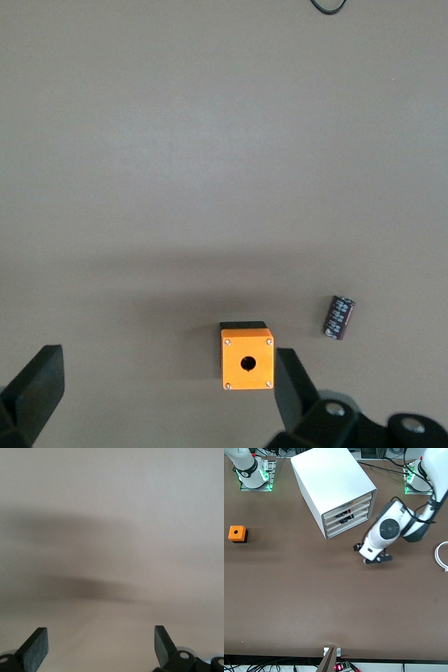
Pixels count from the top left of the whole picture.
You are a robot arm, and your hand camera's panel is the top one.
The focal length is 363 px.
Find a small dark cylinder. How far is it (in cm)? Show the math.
Pixel: (341, 318)
Endpoints: (331, 337), (344, 297)
Size in the image = sqrt((344 - 331)^2 + (337 - 297)^2) = 42 px
True size ≈ 6.4 cm
Distance from the camera = focal length * true size / size in the image = 363 * 6.4 / 42 = 55.3 cm
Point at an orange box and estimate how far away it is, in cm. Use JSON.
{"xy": [247, 357], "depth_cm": 52.8}
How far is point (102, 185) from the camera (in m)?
0.547
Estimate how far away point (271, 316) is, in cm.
57.0
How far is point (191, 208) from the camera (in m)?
0.552
